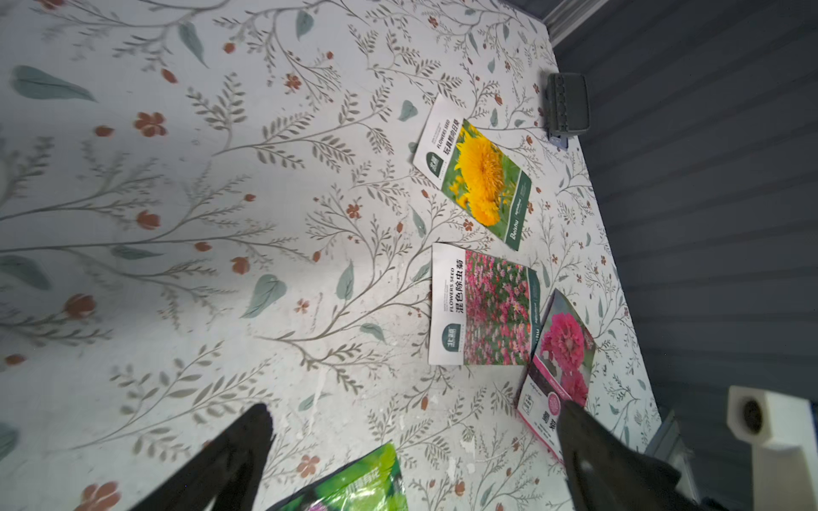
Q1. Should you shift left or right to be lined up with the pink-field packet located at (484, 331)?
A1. right

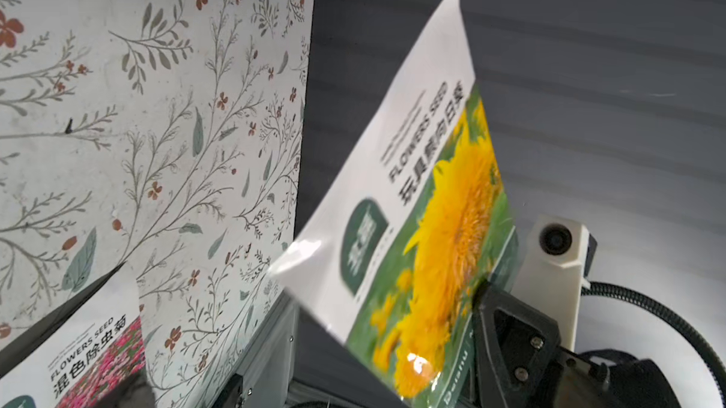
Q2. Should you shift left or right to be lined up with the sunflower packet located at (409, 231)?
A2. right

